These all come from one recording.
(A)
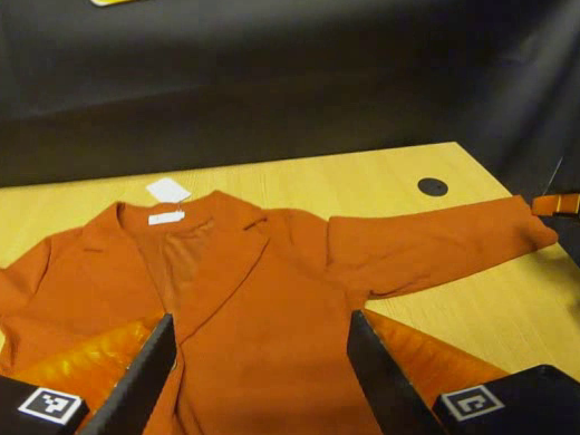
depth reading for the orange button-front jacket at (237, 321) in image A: 36.9 centimeters.
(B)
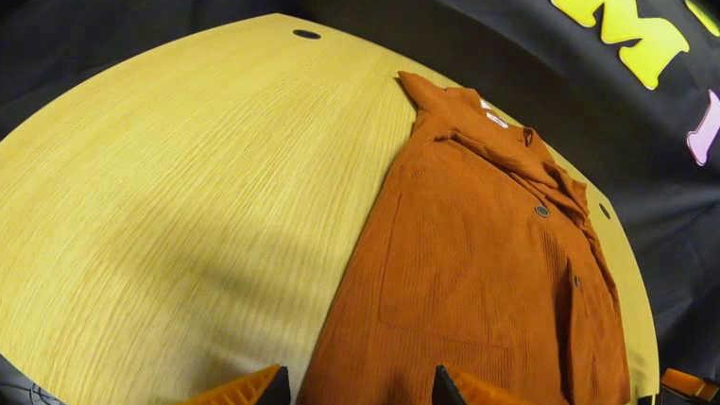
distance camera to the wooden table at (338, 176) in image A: 59.9 centimeters.
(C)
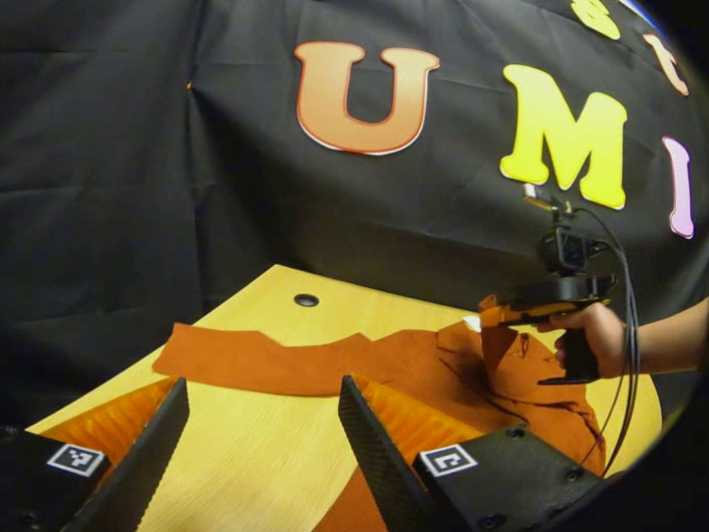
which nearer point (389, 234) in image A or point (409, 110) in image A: Point (389, 234) in image A.
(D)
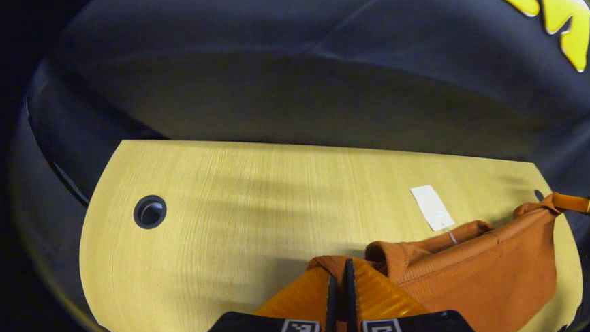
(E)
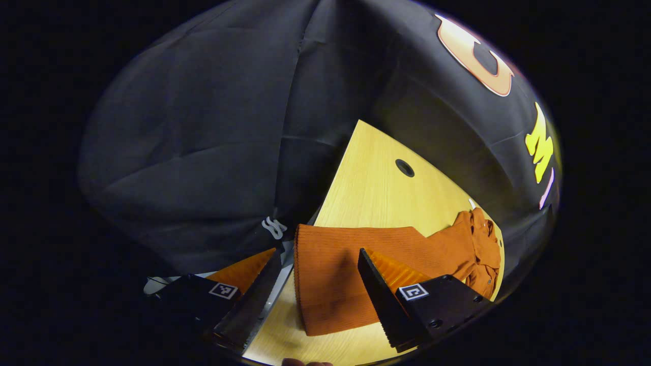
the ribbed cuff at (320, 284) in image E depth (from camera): 10.7 centimeters.
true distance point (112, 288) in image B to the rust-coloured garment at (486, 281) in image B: 25.2 centimeters.
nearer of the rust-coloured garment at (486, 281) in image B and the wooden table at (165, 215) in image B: The wooden table.
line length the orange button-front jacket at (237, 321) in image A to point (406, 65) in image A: 50.4 centimeters.
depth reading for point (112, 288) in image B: 10.7 centimeters.
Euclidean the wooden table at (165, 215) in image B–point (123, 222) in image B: 2.7 centimeters.
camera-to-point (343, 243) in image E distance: 14.1 centimeters.
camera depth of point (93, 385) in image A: 8.4 centimeters.
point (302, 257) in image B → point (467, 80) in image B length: 64.1 centimeters.
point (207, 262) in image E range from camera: 45.0 centimeters.
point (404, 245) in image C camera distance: 71.2 centimeters.
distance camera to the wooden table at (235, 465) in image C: 23.5 centimeters.
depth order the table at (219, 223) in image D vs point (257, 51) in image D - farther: The table at (219, 223) in image D.
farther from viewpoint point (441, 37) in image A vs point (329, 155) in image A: Point (329, 155) in image A.
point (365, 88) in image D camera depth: 24.8 centimeters.
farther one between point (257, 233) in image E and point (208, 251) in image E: Point (257, 233) in image E.
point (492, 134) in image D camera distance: 29.8 centimeters.
